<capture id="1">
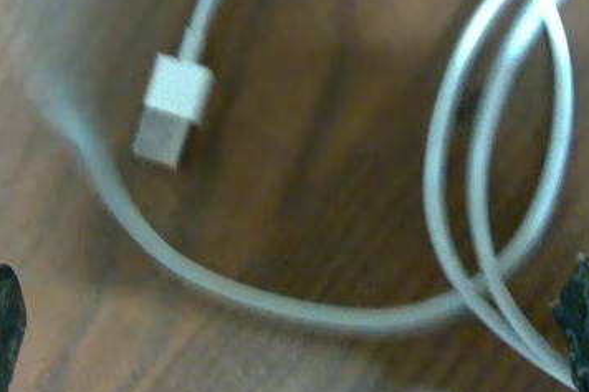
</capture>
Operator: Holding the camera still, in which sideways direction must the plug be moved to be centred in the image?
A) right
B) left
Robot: A)
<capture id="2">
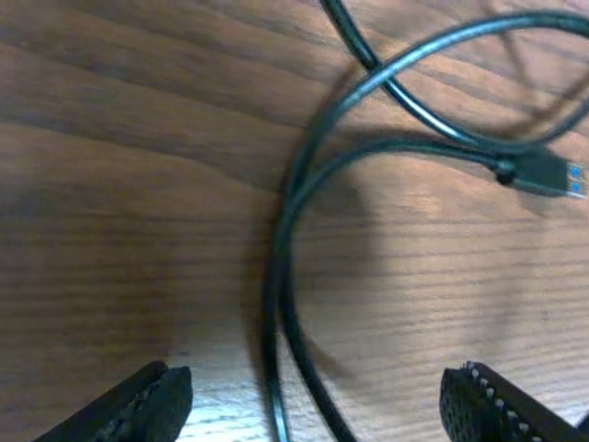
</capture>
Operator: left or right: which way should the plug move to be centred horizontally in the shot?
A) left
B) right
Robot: A)
